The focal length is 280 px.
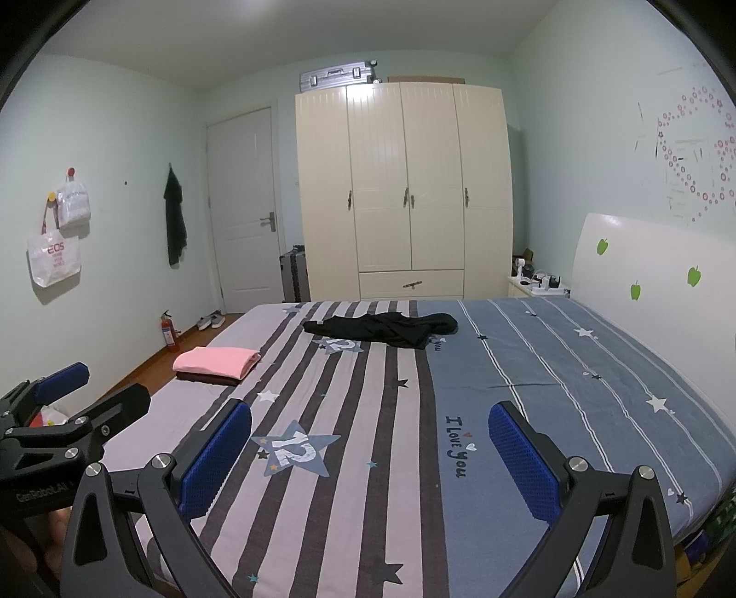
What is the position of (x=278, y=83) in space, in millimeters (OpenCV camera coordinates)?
(-837, -2253, 1933)

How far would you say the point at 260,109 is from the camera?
2.028 metres

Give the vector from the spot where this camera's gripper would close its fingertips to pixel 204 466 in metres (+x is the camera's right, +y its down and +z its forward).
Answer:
(-0.053, 0.010, -0.057)

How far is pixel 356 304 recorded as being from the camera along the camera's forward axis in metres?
1.470

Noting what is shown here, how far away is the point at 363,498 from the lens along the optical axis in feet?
1.480

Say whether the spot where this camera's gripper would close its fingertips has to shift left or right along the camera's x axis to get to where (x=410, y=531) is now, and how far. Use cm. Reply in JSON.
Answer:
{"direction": "right", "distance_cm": 7.1}

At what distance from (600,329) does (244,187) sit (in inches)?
112.47

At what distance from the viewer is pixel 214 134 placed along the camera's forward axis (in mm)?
2103

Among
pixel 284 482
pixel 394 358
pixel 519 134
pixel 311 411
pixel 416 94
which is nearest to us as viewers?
pixel 284 482

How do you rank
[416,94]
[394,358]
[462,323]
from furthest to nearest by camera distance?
1. [416,94]
2. [462,323]
3. [394,358]

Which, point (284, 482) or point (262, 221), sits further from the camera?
point (262, 221)

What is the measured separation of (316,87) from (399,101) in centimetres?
65.1

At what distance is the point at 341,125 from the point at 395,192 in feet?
2.058

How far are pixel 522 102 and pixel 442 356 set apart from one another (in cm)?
245.8

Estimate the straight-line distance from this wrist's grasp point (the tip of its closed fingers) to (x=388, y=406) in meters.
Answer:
0.602

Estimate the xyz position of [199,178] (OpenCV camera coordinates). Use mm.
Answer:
(-1655, -1392, 2226)

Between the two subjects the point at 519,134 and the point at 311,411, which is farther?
the point at 519,134

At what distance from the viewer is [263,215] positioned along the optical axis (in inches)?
93.81

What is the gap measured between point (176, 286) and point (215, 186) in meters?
1.045

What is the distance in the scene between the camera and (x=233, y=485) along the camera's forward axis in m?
0.461

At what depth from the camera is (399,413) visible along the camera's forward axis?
670 millimetres

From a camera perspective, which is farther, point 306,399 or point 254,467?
point 306,399

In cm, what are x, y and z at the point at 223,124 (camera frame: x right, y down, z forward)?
(-141.3, -192.1, 206.9)

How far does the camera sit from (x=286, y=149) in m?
2.154

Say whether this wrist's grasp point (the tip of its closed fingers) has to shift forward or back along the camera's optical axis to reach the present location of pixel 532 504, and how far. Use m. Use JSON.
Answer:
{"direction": "back", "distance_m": 0.060}

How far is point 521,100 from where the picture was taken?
5.562 ft

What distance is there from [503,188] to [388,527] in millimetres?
2080
